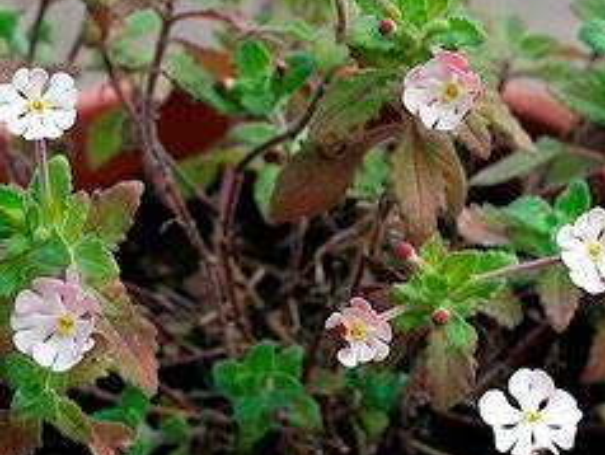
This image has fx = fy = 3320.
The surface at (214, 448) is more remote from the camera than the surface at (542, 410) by 0.6 ft.
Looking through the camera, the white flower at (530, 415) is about 4.0 ft away.
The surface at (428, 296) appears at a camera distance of 4.1 ft.
